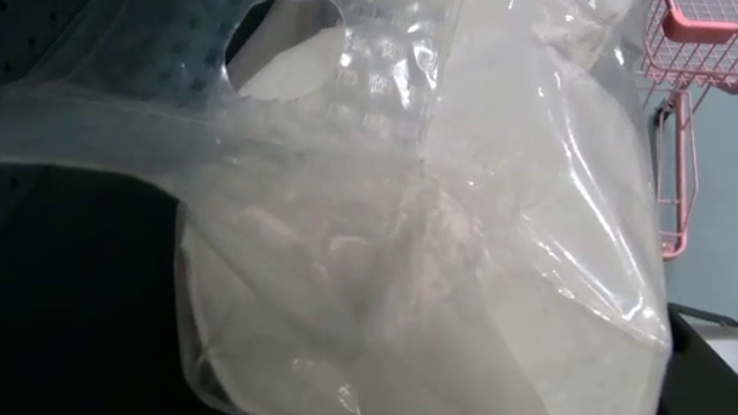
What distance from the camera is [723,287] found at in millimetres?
1099

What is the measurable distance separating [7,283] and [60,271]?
0.03m

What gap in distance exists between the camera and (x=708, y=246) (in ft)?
3.77

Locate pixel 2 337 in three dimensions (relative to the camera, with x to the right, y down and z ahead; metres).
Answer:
(-0.212, 0.075, 0.265)

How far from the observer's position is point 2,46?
28.8 cm

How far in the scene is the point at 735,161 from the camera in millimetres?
1274

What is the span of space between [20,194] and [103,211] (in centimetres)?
5.4

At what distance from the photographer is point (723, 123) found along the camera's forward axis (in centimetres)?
134.3

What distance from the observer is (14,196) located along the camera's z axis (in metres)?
0.30

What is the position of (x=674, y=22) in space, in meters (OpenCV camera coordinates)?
(0.424, -0.257, 0.660)

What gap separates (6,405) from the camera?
24.9 centimetres

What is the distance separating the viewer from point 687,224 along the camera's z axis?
113.7cm

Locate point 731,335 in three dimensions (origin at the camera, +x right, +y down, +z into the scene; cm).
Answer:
(69.1, 24.5, 88.0)

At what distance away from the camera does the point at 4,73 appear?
0.29m
